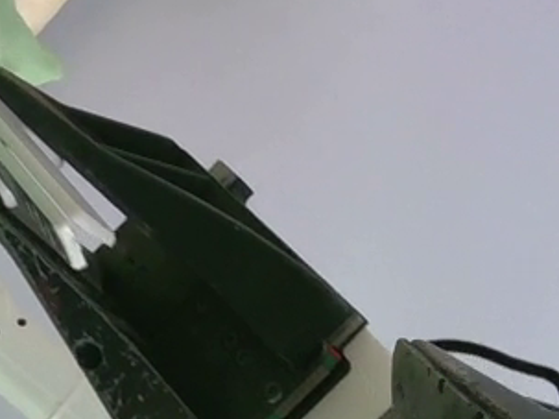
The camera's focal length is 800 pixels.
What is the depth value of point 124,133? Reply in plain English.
Depth: 26.8 centimeters.
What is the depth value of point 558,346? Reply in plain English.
Depth: 95.6 centimeters.
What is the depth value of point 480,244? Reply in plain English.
Depth: 93.9 centimeters.
